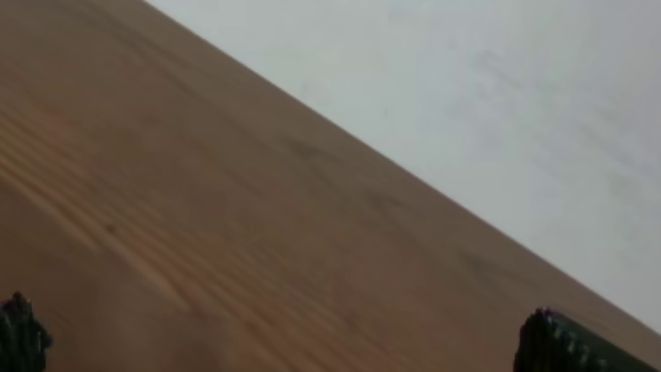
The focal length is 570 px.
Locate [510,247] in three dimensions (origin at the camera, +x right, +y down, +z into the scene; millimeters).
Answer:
(187, 64, 629)

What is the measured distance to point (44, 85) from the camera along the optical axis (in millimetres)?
399

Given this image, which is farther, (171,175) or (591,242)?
(591,242)

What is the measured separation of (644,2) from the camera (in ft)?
1.74

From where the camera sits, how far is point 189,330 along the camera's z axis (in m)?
0.31

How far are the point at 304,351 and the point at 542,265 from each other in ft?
1.24

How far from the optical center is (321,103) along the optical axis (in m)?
0.62

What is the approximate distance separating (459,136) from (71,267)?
0.43m

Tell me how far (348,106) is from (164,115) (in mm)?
226

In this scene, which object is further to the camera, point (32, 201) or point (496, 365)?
point (496, 365)

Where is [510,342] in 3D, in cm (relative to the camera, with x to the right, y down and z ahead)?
(14.4, 12.6, 48.8)

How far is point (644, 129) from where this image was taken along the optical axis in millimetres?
579

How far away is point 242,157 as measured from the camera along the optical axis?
47.3 centimetres

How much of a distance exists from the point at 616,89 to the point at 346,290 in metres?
0.34

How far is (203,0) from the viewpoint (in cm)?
59.6

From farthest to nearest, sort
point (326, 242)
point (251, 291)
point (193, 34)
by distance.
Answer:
point (193, 34) → point (326, 242) → point (251, 291)

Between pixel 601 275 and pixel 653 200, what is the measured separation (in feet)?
0.33

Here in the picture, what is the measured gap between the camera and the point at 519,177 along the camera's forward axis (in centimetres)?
62.1

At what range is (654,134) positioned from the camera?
580 mm

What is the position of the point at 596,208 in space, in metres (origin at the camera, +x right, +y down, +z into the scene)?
(0.274, 0.022, 0.622)

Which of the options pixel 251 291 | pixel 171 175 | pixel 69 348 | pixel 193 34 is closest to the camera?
pixel 69 348

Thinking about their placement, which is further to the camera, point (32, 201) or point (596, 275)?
point (596, 275)

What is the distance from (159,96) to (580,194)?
436 mm
